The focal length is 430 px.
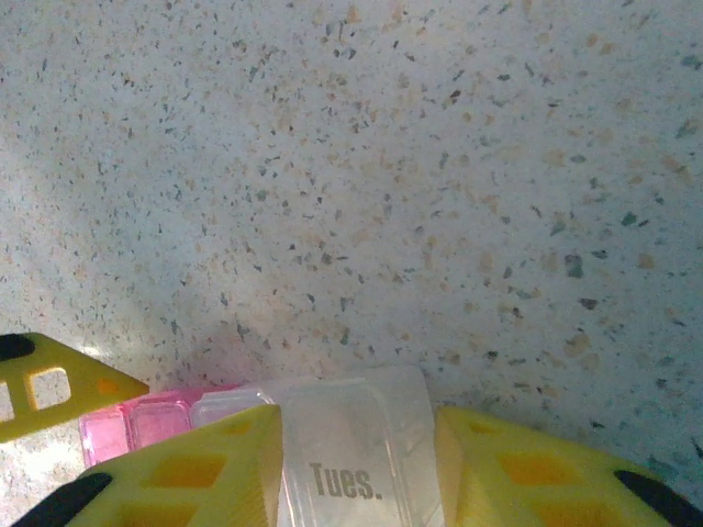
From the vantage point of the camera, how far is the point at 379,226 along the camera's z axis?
106 millimetres

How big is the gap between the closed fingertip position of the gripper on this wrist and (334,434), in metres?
0.01

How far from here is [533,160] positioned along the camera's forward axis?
88 millimetres

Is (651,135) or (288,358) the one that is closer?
(651,135)

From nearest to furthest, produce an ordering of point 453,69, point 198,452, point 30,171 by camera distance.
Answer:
point 198,452 < point 453,69 < point 30,171

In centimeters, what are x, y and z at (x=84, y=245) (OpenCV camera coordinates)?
(-11.0, -0.9, 17.5)

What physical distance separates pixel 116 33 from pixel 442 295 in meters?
0.15

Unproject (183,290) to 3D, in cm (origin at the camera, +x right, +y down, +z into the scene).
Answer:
(-5.7, 0.8, 14.4)

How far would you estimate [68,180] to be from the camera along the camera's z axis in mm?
179

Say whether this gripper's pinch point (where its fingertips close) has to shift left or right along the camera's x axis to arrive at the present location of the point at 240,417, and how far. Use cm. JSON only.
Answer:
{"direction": "left", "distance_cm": 2.3}

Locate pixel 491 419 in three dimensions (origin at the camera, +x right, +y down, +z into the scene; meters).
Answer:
(0.026, 0.029, 0.081)

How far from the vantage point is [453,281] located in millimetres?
97

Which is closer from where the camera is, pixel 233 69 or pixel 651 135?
pixel 651 135

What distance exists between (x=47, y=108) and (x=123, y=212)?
0.239 feet

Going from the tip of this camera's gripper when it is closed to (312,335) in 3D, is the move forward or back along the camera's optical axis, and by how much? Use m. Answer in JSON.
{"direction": "forward", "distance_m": 0.025}

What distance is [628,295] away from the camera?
3.16 inches

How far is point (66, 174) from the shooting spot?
0.590ft

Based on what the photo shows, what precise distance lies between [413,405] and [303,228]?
0.177ft

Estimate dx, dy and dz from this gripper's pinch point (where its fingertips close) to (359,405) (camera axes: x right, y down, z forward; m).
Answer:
(0.000, -0.001, 0.011)

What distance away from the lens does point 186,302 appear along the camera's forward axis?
0.471 ft

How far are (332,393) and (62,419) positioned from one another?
7.2 cm

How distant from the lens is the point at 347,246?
4.37 inches

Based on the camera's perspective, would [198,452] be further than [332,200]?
No

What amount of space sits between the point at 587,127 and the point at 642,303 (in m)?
0.04

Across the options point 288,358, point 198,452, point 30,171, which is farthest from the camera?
point 30,171

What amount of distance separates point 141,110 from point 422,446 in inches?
5.68

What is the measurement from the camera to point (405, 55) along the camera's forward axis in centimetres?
10.1
